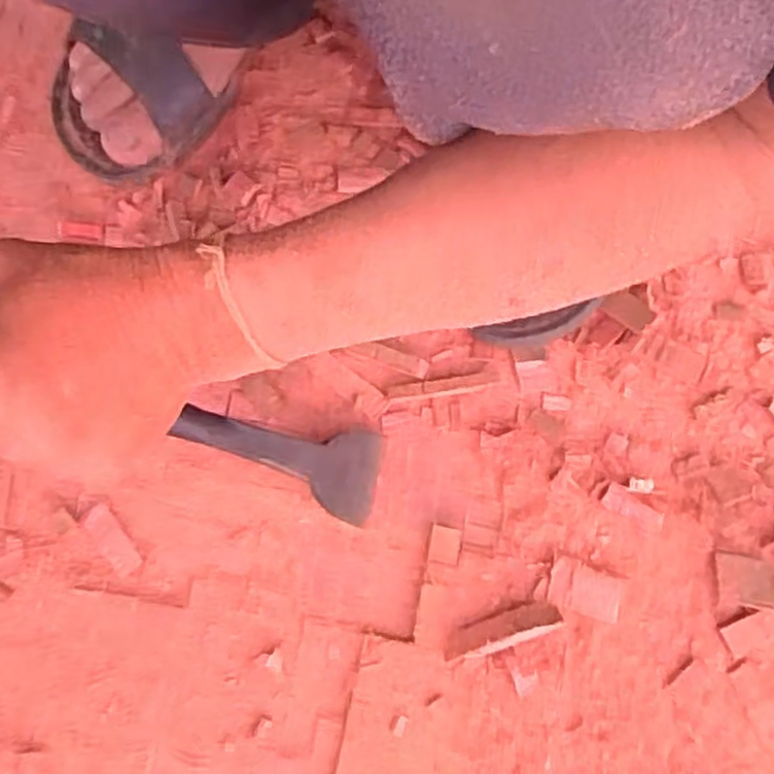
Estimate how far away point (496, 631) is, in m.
0.41
